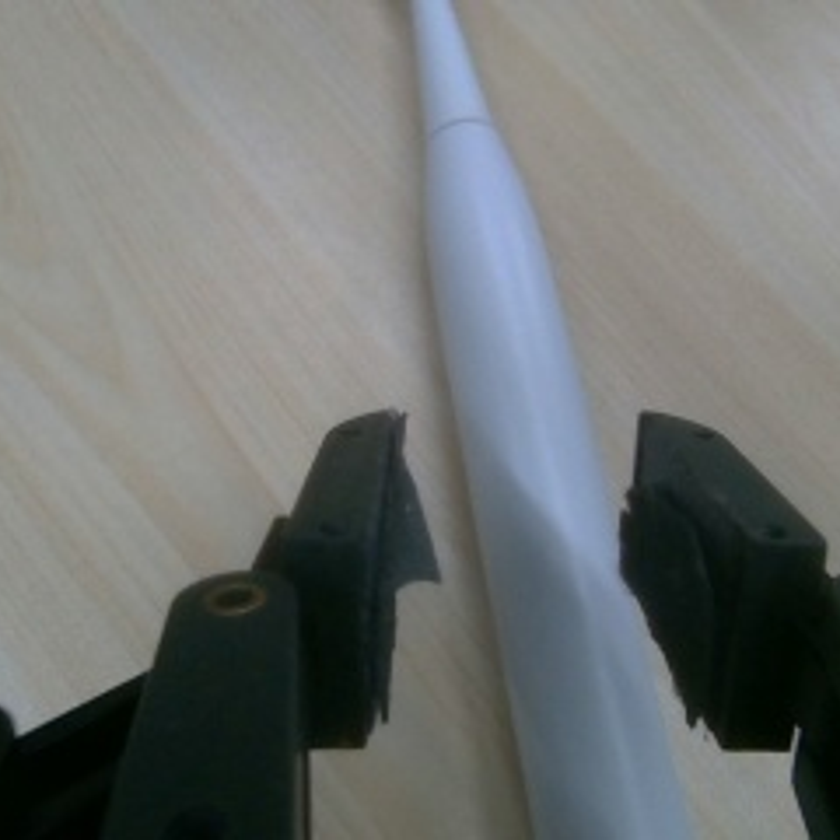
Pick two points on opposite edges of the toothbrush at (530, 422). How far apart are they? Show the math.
True span ≈ 2.5 cm
Endpoints: (462, 439), (585, 410)
Apparent span = √((585 - 462)² + (439 - 410)²) = 126 px
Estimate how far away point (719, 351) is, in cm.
17.6
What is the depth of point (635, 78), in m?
0.20
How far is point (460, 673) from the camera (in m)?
0.15
